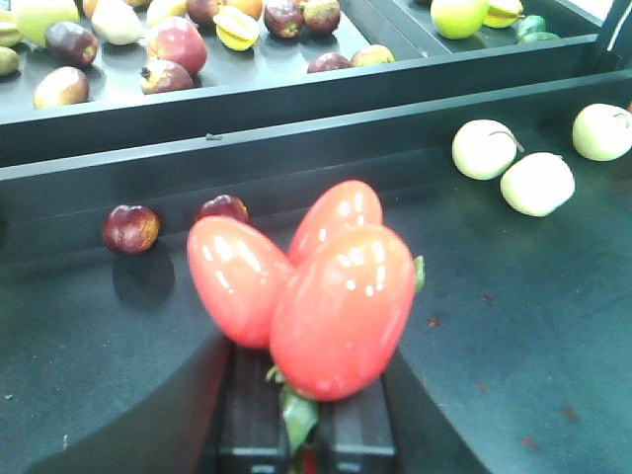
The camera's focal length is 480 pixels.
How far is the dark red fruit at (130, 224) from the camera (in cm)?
56.0
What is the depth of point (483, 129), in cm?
66.9
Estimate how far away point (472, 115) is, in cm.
73.7
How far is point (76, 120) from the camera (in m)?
0.679
